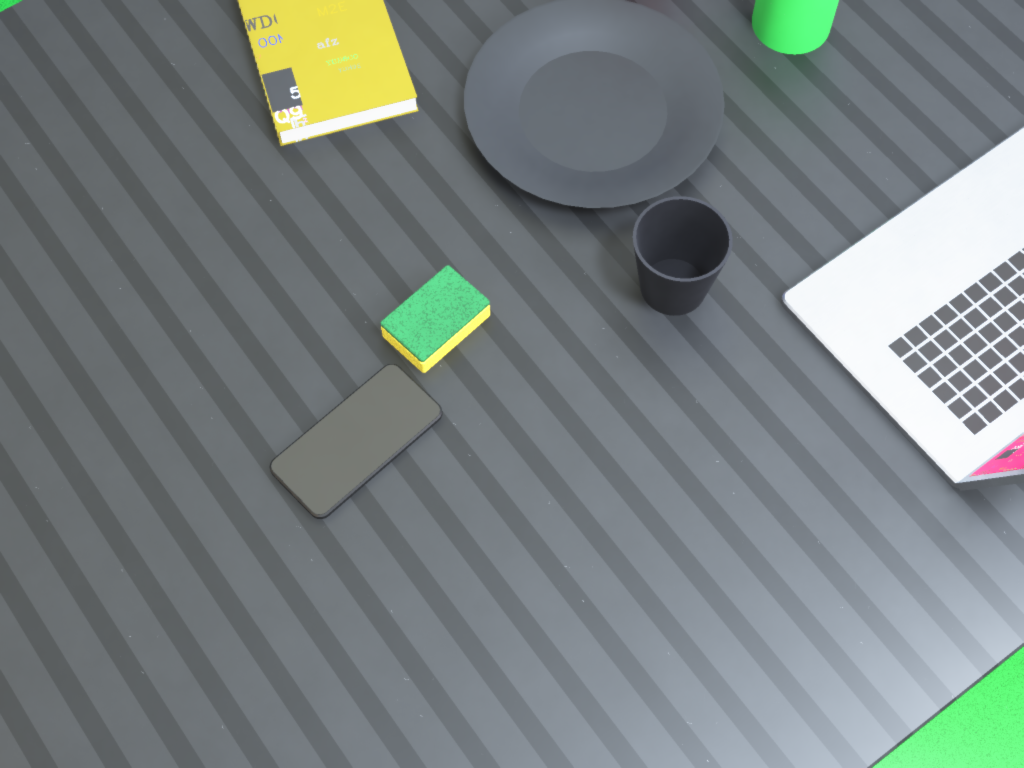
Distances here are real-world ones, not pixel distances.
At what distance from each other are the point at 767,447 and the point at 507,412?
233 mm

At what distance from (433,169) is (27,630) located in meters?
0.568

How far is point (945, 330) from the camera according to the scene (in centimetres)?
134.7

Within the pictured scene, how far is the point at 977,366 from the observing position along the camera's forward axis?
133.1cm

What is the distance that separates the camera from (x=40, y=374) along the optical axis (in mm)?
1342

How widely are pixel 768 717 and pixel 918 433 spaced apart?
29.0 centimetres

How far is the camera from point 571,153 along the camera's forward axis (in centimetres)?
144.4

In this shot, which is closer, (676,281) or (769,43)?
(676,281)

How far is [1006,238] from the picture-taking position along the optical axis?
1391 mm

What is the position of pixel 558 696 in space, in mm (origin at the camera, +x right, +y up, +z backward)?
(38, -256, -1212)

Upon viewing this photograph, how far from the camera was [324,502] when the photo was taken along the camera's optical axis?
127.8 centimetres

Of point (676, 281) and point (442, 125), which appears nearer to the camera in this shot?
point (676, 281)

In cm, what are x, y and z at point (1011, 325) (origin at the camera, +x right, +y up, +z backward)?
(45.6, 5.3, -134.9)

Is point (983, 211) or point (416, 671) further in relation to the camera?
point (983, 211)

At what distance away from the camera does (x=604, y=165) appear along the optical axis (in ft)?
4.717

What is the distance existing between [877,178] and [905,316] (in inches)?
6.30

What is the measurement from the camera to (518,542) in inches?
50.03
